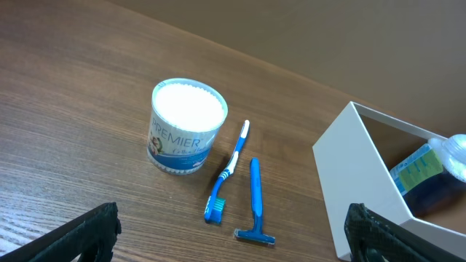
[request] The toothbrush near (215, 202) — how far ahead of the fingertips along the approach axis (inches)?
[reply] 4.9 in
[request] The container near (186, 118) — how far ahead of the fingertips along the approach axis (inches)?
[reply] 5.6 in
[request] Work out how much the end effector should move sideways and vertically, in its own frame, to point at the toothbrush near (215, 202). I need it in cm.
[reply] left: 1.9 cm; down: 10.8 cm
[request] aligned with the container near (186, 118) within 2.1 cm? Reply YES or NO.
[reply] NO
